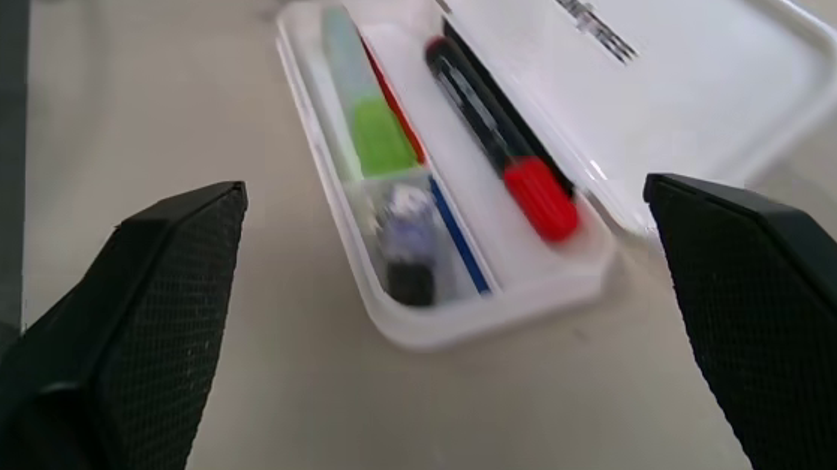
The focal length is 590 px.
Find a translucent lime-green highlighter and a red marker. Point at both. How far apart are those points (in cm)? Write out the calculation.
Translucent lime-green highlighter: at (384, 148), depth: about 24.8 cm
Red marker: at (533, 186), depth: about 23.6 cm
Difference across the image: about 6.2 cm
Depth difference = 24.8 - 23.6 = 1.2 cm
Straight-line distance = sqrt(difference across the image^2 + depth difference^2) = sqrt(6.2^2 + 1.2^2) = 6.3 cm
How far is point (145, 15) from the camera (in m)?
0.36
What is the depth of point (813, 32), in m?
0.20
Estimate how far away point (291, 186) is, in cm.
25.7
